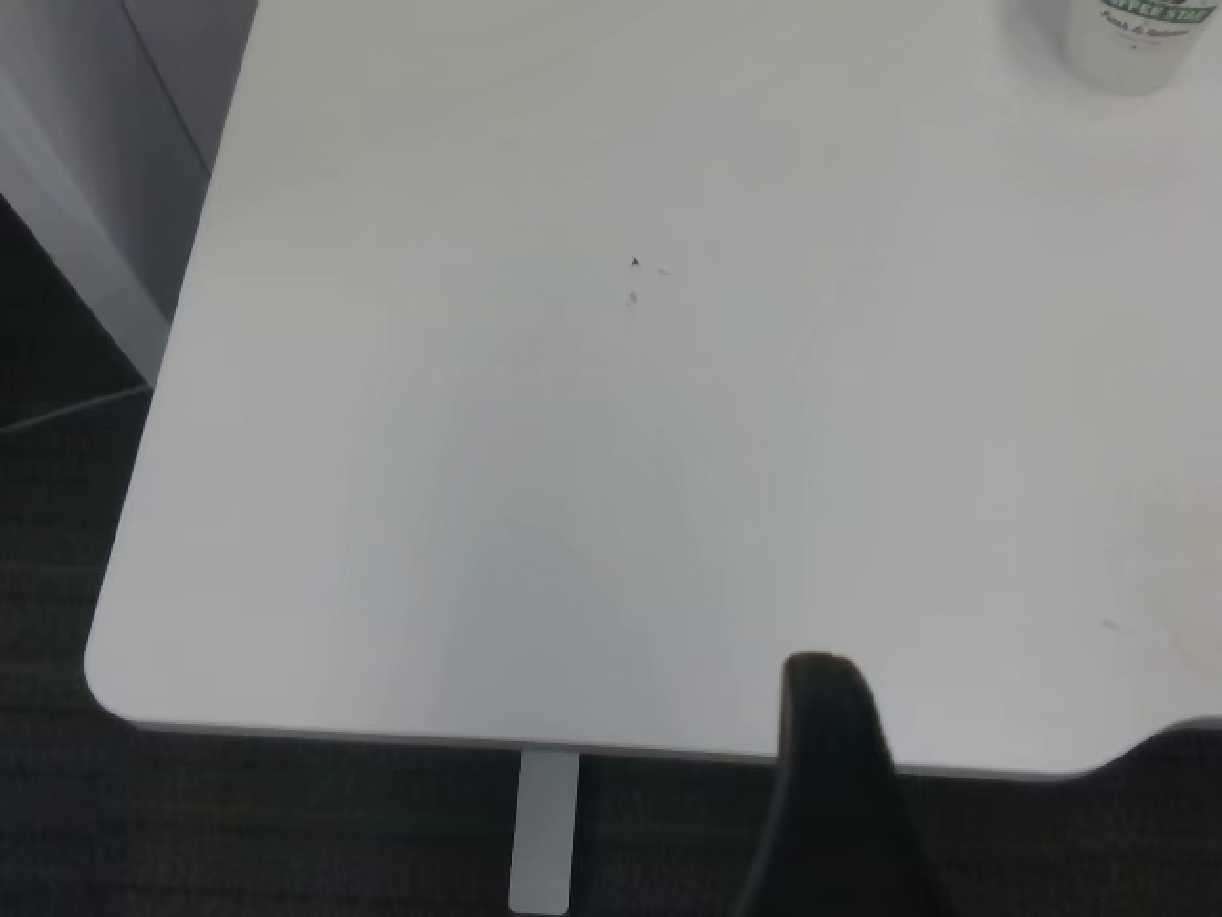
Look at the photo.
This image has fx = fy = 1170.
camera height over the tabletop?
about 47.1 cm
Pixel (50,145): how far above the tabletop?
about 7.7 cm
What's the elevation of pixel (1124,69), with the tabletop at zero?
about 1.5 cm
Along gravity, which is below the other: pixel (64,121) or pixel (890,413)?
pixel (890,413)
